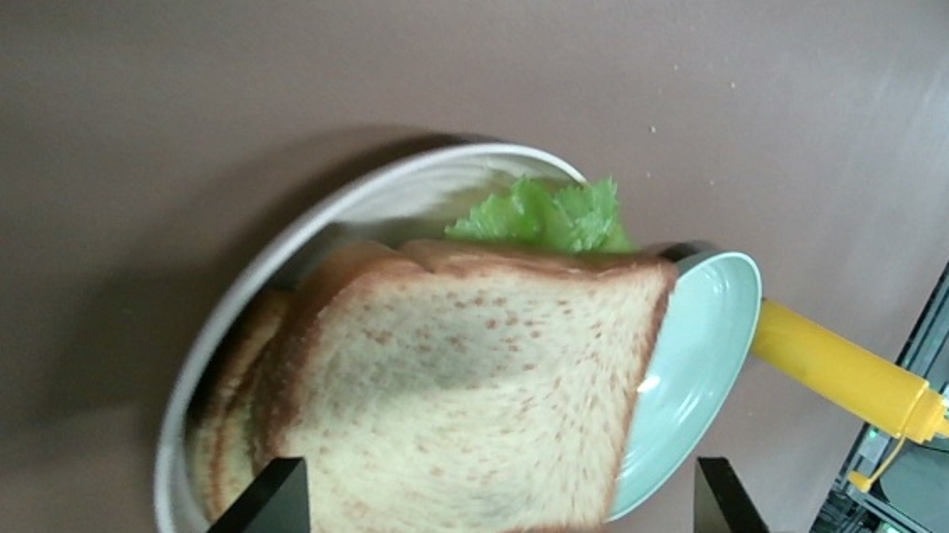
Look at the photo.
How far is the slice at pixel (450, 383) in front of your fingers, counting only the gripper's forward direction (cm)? 5.2
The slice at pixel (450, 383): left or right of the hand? left
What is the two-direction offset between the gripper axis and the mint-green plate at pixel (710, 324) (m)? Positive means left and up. (-0.129, -0.038)
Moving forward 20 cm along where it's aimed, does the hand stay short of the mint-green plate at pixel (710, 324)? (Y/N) Y
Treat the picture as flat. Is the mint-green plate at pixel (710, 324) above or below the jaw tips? above
